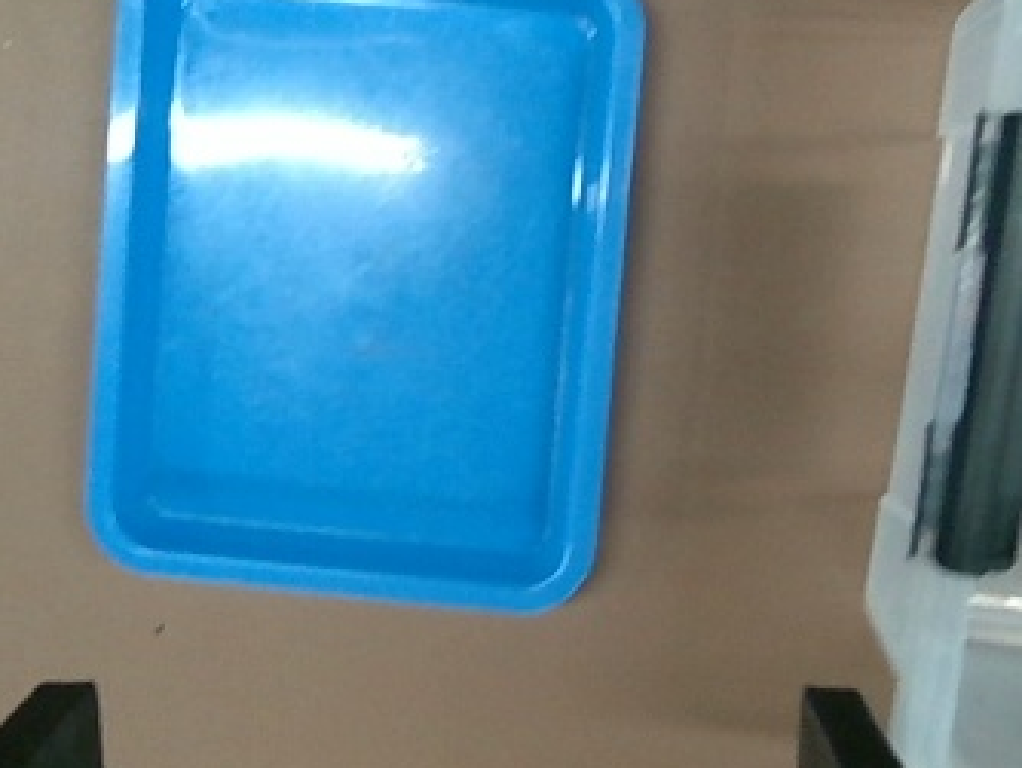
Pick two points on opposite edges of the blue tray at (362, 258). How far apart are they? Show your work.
True size ≈ 26.4 cm
Edges: (104, 244), (619, 290)
Size in the image = sqrt((619 - 104)^2 + (290 - 244)^2) = 517 px
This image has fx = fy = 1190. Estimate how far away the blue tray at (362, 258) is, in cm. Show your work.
Distance = focal length * true size / size in the image = 1190 * 26.4 / 517 = 60.8 cm
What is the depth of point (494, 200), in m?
0.62
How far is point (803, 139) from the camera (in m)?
0.62
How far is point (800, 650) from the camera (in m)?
0.64
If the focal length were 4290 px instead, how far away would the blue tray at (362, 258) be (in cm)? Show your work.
Distance = focal length * true size / size in the image = 4290 * 26.4 / 517 = 219.1 cm
